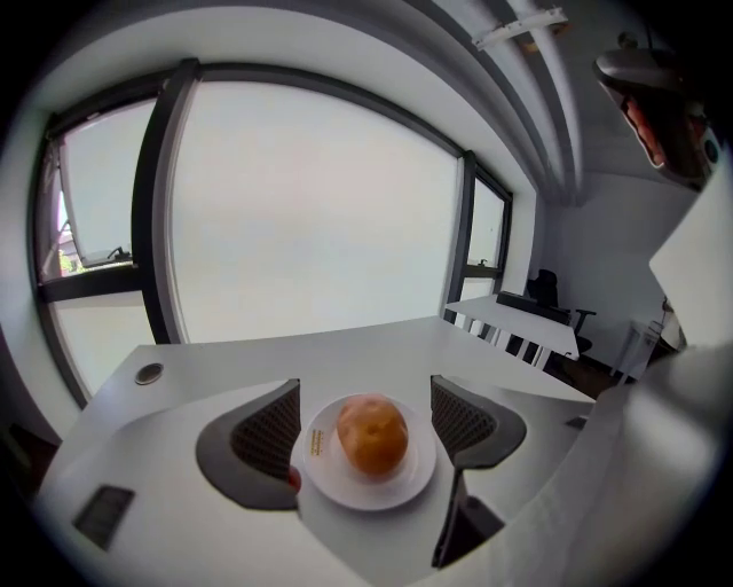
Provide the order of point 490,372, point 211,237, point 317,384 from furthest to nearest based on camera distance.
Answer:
point 211,237, point 490,372, point 317,384

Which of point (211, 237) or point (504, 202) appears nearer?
point (211, 237)

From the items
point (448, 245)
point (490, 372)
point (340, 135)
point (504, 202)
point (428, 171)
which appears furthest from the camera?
point (504, 202)

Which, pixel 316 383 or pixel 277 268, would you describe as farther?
pixel 277 268

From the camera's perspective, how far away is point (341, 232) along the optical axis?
0.757m

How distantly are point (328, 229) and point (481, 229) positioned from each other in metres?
1.278

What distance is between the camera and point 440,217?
1.039 metres

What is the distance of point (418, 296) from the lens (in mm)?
1114

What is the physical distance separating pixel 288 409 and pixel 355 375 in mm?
259

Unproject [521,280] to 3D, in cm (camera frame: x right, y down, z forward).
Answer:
(153.0, -12.0, 137.0)

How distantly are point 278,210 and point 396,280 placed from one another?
69.4 cm

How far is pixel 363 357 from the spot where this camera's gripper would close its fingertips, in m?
0.291

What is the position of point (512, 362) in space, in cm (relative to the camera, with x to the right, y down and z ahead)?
(38.4, 18.6, 35.7)

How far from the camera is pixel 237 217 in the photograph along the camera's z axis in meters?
0.535

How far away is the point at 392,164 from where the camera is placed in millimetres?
781

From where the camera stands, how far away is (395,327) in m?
0.530

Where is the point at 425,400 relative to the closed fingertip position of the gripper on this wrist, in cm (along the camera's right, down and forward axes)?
(9.9, 14.3, 16.5)

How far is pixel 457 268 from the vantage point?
3.764 feet

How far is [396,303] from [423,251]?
1.190 feet

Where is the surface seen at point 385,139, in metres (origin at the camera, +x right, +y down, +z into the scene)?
(0.098, -0.794, 0.722)

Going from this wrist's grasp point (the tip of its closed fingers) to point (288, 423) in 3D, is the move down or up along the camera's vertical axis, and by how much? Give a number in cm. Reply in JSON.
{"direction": "down", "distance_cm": 2.9}

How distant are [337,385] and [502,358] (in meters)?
0.429

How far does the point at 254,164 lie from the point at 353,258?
0.582 m

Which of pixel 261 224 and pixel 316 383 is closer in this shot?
pixel 316 383

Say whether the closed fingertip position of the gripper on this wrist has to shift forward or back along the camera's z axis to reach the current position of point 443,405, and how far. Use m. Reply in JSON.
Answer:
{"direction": "back", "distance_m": 0.020}

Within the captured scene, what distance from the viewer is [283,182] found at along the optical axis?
1.907 feet

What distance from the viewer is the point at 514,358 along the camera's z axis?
14.71 inches
